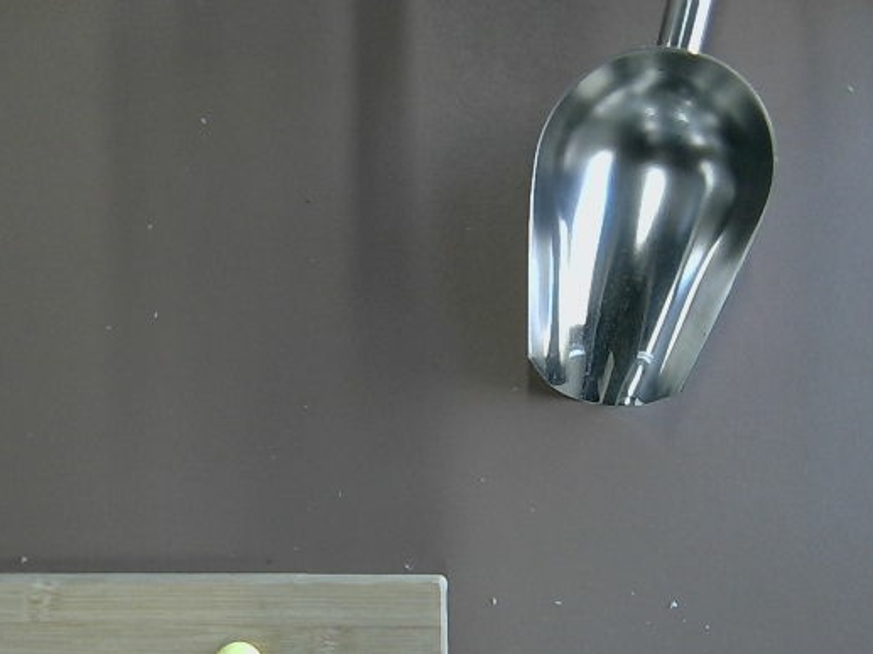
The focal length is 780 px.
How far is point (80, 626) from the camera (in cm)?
35.5
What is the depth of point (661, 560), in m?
0.35
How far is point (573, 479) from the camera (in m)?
0.35
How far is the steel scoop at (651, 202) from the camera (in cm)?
31.5
